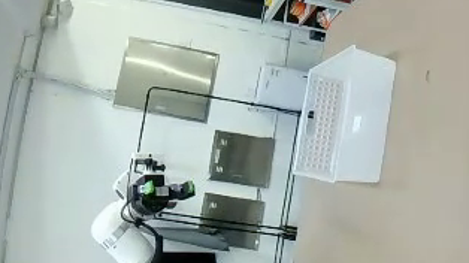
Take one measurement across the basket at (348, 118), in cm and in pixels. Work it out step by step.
Real size ≈ 19.8 cm
Edge pixels: (335, 181), (355, 48)
Apparent size = sqrt((355 - 335)^2 + (181 - 48)^2) = 134 px
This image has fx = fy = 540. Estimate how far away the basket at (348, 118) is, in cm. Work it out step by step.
Depth = focal length * real size / apparent size = 540 * 19.8 / 134 = 79.8 cm
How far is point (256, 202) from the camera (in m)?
4.430
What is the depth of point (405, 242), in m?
0.694
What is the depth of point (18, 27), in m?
3.648
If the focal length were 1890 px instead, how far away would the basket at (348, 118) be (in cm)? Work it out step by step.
Depth = focal length * real size / apparent size = 1890 * 19.8 / 134 = 279.3 cm
